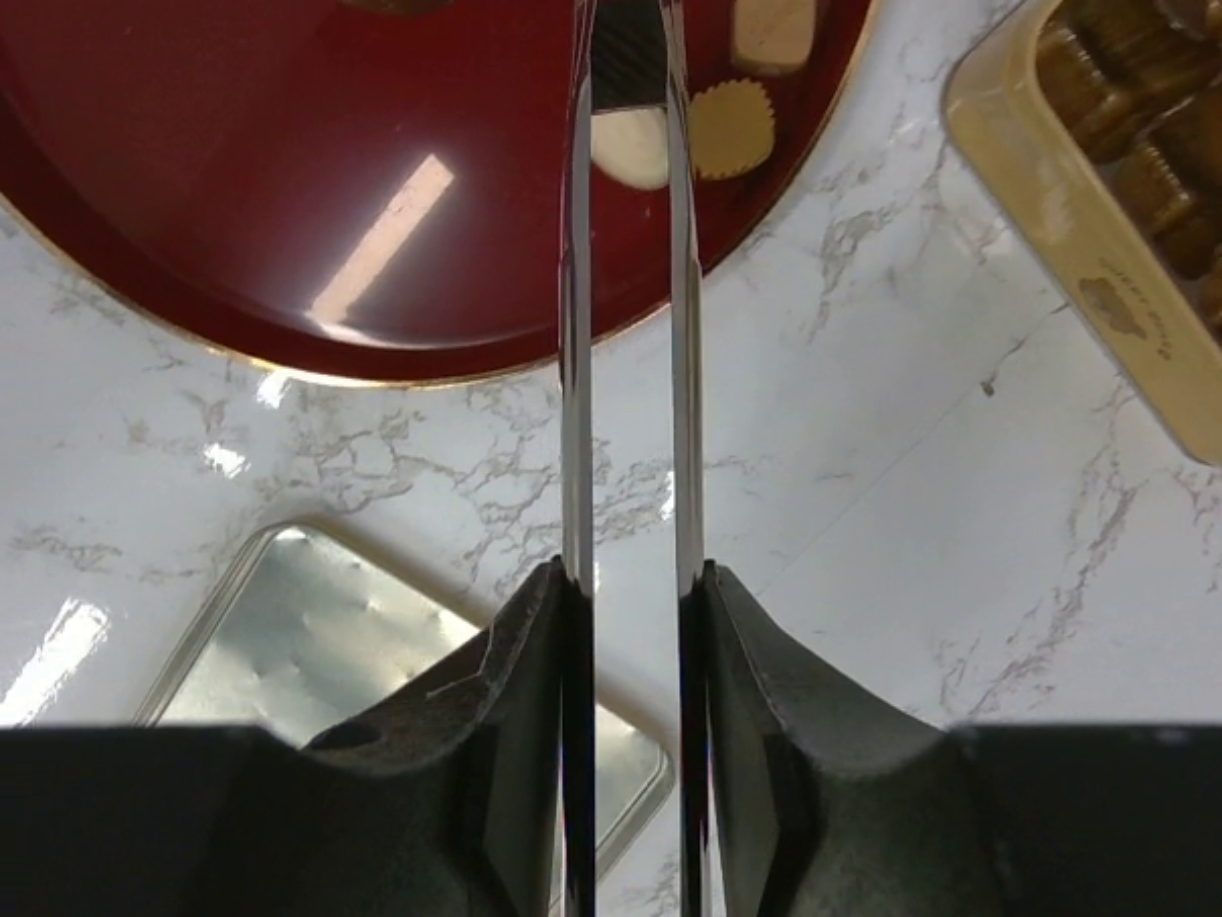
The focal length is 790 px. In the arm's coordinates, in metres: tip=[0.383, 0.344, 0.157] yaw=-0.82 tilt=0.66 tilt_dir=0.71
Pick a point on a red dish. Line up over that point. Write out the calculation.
Red dish: pixel (308, 179)
Where the gripper would land: (623, 452)
Gap right in the image ≈ -0.103 m
Gap up in the image ≈ 0.093 m
Image right, in the arm's axes = (cos(yaw), sin(yaw)) = (cos(-0.82), sin(-0.82)) = (0.682, -0.731)
Image up, in the arm's axes = (-sin(yaw), cos(yaw)) = (0.731, 0.682)
Move = gap right × image right + gap up × image up = -0.103 × (0.682, -0.731) + 0.093 × (0.731, 0.682) = (-0.002, 0.139) m
Goal = tip + move = (0.383, 0.344) + (-0.002, 0.139) = (0.381, 0.483) m
Distance to move = √((-0.002)² + 0.139²) = 0.139 m
Lined up already (within 0.02 m)? 0.139 ≥ 0.02, so no
